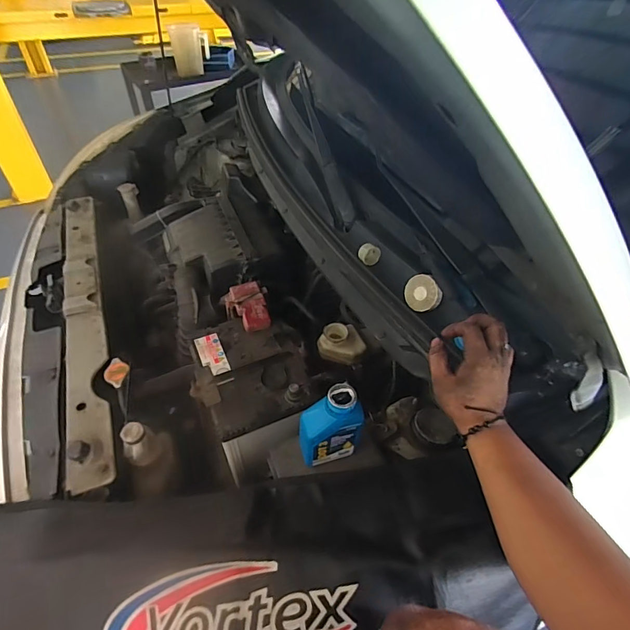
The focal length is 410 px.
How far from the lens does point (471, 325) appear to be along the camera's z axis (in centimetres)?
48.0

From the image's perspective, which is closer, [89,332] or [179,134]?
[89,332]

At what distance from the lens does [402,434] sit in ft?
2.128

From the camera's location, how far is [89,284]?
0.900 m

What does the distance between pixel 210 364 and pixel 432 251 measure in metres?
0.409

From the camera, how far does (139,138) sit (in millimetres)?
1241

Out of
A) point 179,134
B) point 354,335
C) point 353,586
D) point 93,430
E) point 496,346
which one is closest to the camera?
point 353,586

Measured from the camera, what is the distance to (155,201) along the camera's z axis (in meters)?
1.354

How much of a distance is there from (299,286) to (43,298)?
55.0cm

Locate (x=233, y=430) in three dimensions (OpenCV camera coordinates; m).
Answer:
(-0.122, 0.173, 0.610)

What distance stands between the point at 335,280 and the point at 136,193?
0.799 m

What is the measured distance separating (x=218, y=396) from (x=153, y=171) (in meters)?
0.976

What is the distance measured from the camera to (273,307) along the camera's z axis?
95.4 cm

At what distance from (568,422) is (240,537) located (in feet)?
1.404

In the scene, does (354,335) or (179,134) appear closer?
(354,335)

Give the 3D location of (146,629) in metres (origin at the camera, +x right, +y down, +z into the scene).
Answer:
(-0.180, 0.337, 0.437)

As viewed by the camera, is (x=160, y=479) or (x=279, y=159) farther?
(x=279, y=159)

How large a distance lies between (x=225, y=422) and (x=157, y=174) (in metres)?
1.033

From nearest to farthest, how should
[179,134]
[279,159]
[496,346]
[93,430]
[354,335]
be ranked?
[496,346], [93,430], [354,335], [279,159], [179,134]

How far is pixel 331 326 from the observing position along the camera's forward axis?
0.779m

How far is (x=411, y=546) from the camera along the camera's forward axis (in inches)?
17.41

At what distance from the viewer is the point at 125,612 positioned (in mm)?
457

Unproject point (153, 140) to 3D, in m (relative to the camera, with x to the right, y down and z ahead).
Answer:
(-0.509, -0.551, 1.285)
